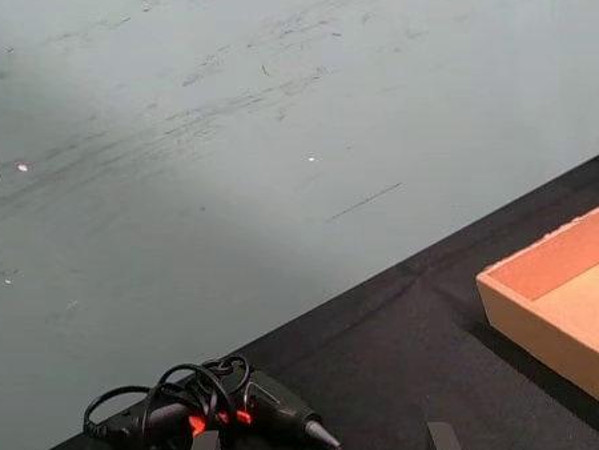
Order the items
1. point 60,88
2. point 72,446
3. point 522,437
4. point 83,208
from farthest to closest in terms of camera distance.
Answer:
point 83,208
point 60,88
point 72,446
point 522,437

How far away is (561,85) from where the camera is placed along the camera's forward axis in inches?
30.48

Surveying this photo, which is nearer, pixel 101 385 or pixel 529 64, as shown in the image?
pixel 101 385

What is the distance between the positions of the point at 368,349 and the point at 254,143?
1.205ft

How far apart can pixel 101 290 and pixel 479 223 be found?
0.456 meters

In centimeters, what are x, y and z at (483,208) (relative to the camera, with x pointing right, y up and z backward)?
(28.0, 2.5, -79.6)

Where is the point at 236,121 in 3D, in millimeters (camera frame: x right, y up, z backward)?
(-77, 126, -647)

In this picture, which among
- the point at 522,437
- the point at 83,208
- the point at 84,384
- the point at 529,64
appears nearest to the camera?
the point at 522,437

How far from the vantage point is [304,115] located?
0.671 meters

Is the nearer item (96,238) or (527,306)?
(527,306)

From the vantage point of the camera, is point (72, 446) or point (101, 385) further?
point (101, 385)

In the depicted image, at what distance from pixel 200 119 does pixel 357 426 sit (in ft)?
1.441

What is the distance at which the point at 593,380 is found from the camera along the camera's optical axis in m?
0.255

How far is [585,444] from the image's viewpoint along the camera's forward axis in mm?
242

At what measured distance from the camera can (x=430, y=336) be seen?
35.2 cm

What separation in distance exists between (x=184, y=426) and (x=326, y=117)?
460 mm

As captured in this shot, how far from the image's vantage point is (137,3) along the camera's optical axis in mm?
582

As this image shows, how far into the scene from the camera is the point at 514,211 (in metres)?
0.457

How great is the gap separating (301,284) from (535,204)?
1.178ft

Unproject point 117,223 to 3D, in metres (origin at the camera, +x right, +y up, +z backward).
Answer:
(-0.220, 0.002, -0.636)

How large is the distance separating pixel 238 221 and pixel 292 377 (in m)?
0.343

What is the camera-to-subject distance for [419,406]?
0.299m

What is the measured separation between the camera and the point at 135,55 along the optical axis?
595 mm
